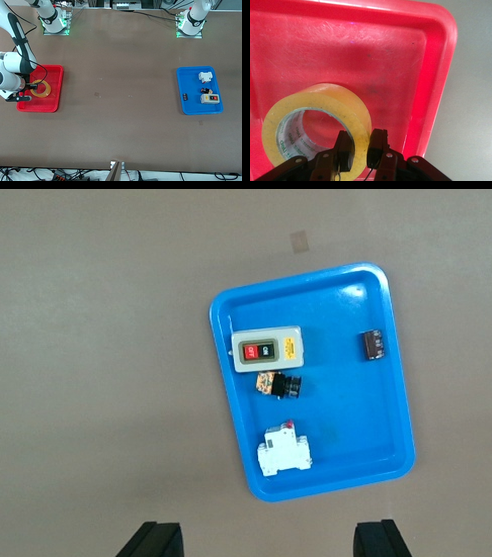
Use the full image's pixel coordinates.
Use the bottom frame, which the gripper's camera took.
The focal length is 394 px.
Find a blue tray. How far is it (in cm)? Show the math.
Location: (362, 411)
Opposite edges: (294, 276), (336, 489)
Size in pixels = sqrt((336 - 294)^2 + (489 - 276)^2) = 217 px
True size: about 33.2 cm
Distance from the camera = focal length * true size / size in pixels = 394 * 33.2 / 217 = 60.3 cm
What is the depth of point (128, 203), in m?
0.57
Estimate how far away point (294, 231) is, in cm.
57.8
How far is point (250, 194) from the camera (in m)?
0.57
